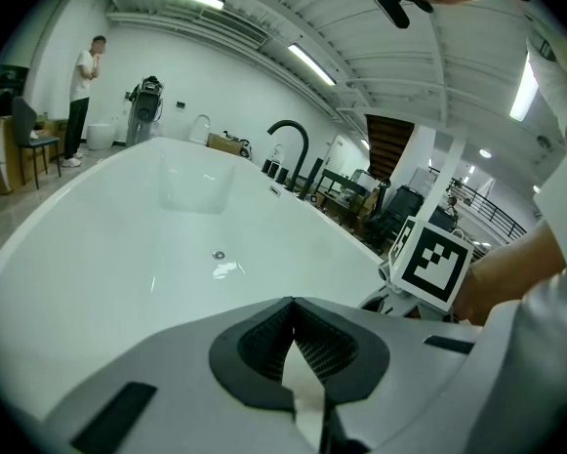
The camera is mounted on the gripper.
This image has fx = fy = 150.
Prompt: Find the drain and give the pixel.
Response: (219, 255)

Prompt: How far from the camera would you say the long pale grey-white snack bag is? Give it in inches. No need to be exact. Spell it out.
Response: not in frame

Prompt: dist pixel (269, 192) to pixel (216, 260)? Give it in inches. No need to be exact. Spell it out.
Response: eighteen inches

Prompt: Check whether the distance from the camera to the black faucet is below 11 inches. Answer yes or no.
Response: no

Prompt: Depth estimate for pixel (283, 119), please. Give it in inches. No need to be exact. Spell it out.
Response: one hundred twenty-nine inches

